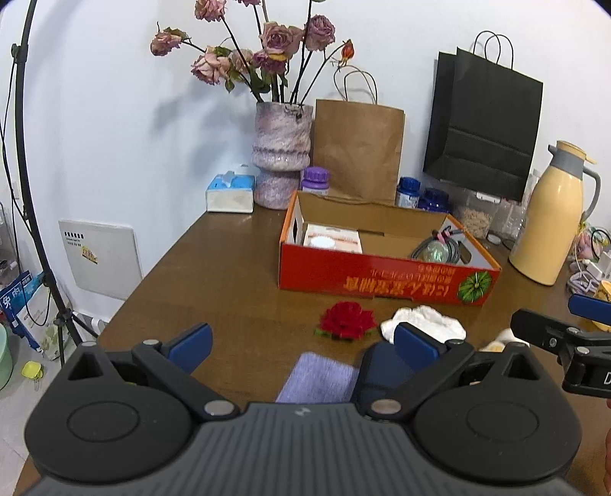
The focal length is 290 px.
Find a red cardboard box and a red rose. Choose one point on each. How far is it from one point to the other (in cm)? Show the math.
Red cardboard box: at (382, 282), depth ≈ 36.3 cm
Red rose: at (345, 324), depth ≈ 29.1 cm
Offset across the image ≈ 6.9 cm
Depth offset = 36.3 - 29.1 = 7.2 cm
Total distance = √(offset across the image² + depth offset²) = √(6.9² + 7.2²) = 10.0 cm
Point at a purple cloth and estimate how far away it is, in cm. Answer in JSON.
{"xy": [316, 377], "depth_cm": 25.3}
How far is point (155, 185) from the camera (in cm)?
74.2
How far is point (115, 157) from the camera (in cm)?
70.1
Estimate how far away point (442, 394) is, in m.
0.061
